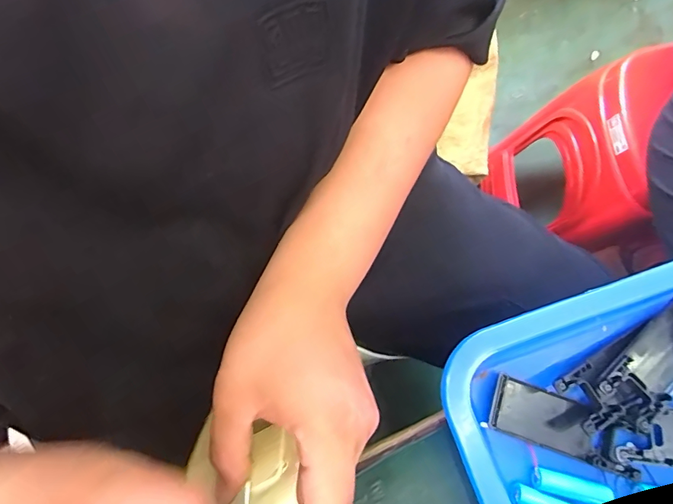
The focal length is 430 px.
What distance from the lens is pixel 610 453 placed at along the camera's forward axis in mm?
293

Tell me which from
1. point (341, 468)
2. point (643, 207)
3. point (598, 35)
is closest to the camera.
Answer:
point (341, 468)

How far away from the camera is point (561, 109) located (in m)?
0.780

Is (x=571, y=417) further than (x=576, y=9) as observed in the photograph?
No

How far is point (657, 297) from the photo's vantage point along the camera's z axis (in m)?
0.310

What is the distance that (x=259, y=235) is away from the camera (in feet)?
0.864

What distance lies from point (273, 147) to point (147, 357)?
164 mm

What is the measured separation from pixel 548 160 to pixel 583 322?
79.8cm

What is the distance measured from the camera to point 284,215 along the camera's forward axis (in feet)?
0.852

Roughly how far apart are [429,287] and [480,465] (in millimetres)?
202

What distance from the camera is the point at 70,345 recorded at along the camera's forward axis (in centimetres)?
22.2

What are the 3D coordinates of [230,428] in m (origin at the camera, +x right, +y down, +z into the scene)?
(-0.058, 0.096, 0.233)

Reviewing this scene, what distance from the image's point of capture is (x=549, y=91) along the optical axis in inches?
48.80

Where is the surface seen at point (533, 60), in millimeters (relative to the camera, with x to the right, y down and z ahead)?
(574, -563, 1272)

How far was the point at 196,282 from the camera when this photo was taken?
26.4cm

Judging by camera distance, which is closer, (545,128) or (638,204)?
(638,204)

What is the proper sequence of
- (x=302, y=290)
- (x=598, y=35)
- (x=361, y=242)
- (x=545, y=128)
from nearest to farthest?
(x=302, y=290), (x=361, y=242), (x=545, y=128), (x=598, y=35)

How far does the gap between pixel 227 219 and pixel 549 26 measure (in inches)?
54.22

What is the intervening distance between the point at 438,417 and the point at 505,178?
76.6cm

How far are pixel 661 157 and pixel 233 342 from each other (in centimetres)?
60.2

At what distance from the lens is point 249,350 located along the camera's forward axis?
0.239m

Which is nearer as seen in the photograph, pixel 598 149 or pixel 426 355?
pixel 426 355

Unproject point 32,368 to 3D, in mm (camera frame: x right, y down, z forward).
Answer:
(-150, 58, 210)
